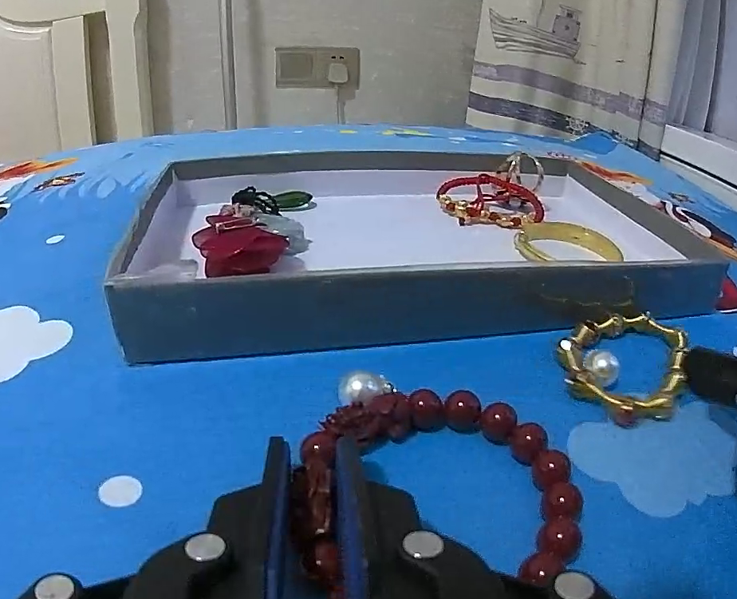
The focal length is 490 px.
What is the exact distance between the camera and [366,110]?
1018mm

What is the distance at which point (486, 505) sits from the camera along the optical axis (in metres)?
0.122

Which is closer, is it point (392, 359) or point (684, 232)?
point (392, 359)

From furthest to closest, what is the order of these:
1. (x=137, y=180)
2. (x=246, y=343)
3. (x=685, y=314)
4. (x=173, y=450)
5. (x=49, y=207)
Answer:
(x=137, y=180) > (x=49, y=207) > (x=685, y=314) > (x=246, y=343) > (x=173, y=450)

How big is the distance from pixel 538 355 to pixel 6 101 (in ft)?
3.611

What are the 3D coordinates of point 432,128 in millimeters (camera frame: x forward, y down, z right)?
(585, -212, 83)

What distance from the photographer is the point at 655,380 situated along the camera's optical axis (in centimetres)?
17.2

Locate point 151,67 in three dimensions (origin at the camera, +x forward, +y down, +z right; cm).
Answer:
(86.7, -48.9, -43.1)

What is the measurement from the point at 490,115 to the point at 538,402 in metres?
0.739

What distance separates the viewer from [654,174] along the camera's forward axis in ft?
1.672

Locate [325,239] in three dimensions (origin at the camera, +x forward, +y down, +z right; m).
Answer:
(0.258, -0.031, -0.023)

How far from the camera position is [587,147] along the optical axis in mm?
624

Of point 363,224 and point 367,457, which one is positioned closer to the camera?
point 367,457

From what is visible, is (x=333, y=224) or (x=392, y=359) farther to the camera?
(x=333, y=224)

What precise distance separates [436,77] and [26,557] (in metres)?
1.107

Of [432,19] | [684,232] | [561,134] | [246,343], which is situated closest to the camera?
[246,343]

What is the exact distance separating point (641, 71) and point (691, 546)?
0.637 m

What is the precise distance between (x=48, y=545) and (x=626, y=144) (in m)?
0.734

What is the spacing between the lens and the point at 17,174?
39.2 centimetres

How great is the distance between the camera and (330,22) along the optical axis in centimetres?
91.0

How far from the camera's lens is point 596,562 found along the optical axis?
0.344 feet

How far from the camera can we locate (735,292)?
255mm

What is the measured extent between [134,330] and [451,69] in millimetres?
1042
